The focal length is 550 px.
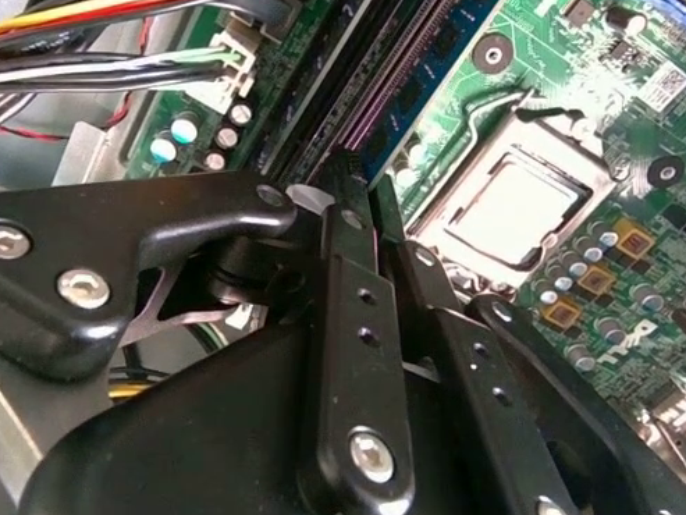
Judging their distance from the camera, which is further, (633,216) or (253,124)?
(633,216)

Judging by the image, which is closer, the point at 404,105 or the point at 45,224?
the point at 45,224

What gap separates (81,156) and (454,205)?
0.418 feet

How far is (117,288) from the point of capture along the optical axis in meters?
0.07

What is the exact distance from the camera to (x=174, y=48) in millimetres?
162

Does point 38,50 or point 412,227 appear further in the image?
point 412,227

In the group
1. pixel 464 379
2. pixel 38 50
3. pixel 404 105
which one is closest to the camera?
pixel 464 379

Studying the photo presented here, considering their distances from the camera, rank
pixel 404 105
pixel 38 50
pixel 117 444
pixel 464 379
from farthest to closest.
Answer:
pixel 404 105 > pixel 38 50 > pixel 464 379 > pixel 117 444

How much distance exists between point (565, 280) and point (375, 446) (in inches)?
6.03

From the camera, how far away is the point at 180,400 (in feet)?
0.23

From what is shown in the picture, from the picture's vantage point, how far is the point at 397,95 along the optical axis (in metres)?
0.16

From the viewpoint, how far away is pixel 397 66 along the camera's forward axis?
0.16 meters

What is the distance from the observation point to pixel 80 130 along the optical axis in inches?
6.88

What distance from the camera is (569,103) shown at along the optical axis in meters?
0.17

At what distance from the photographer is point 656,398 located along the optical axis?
0.25 m

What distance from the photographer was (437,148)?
0.585ft

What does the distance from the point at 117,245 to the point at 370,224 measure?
0.209 ft

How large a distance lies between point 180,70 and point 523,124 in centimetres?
10.5

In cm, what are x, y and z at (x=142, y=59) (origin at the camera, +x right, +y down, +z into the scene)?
(-4.5, -4.4, 11.8)

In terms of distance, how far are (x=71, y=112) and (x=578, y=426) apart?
0.573 feet

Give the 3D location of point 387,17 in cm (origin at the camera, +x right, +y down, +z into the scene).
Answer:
(1.2, -6.6, 14.8)

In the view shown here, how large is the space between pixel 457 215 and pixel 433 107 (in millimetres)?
38

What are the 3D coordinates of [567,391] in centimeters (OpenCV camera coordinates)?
(4.2, 2.5, 10.6)
